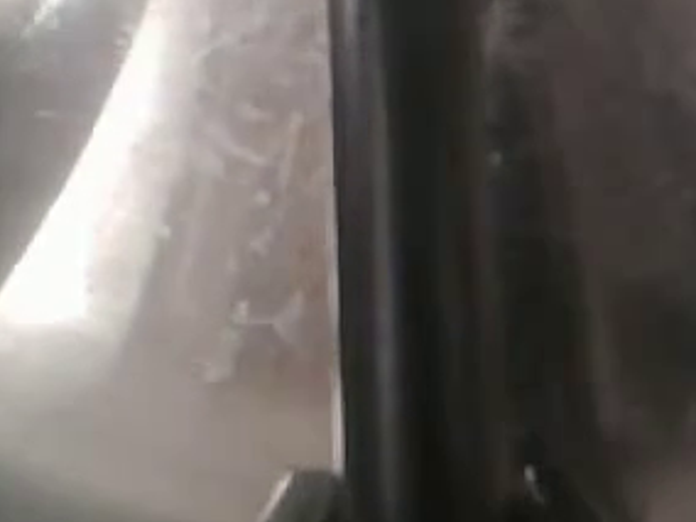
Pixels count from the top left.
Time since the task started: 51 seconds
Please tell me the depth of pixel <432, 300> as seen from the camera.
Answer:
Around 10.2 centimeters.
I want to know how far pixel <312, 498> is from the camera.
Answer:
Around 10.8 centimeters.
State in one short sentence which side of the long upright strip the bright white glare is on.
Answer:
The bright white glare is to the left of the long upright strip.
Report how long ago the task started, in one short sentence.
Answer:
The task started 51 seconds ago.
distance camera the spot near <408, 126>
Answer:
Around 10.3 centimeters.
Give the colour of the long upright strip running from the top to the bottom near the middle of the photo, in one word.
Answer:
Black
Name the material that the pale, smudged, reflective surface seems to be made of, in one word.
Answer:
Metal
